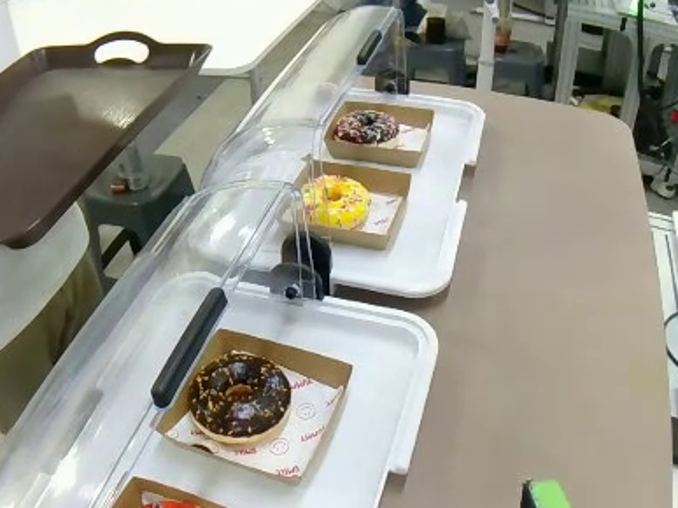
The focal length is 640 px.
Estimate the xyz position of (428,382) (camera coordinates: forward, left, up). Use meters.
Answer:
(0.571, -0.083, -0.117)

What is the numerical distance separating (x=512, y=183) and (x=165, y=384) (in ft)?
2.089

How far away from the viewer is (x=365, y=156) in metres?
0.880

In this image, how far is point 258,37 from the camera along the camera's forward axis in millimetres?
1317

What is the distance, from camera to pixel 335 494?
1.646 feet

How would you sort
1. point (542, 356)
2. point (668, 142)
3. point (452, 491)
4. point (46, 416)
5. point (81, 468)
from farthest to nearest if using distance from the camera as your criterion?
point (668, 142)
point (542, 356)
point (452, 491)
point (46, 416)
point (81, 468)

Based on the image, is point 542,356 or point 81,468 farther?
point 542,356

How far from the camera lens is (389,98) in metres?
0.998

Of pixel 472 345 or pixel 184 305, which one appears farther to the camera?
pixel 472 345

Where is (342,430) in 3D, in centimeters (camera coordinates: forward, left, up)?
(55.1, -0.4, -15.6)

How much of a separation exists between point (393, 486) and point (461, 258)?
1.021 ft

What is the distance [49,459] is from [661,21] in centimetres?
237.9

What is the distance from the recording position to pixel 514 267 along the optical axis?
2.395 ft

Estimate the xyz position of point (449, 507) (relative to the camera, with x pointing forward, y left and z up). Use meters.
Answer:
(0.500, -0.096, -0.211)

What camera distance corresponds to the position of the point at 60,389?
0.390 metres

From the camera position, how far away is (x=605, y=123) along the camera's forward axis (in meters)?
1.010

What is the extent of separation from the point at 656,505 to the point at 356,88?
76.8 centimetres

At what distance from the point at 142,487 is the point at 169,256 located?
19.4 cm

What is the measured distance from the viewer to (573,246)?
2.497ft

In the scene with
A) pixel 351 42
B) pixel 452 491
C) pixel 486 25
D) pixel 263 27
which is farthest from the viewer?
pixel 486 25

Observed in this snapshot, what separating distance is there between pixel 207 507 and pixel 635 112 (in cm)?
242.4

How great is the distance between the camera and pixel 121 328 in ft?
1.372

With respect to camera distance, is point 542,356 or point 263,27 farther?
point 263,27
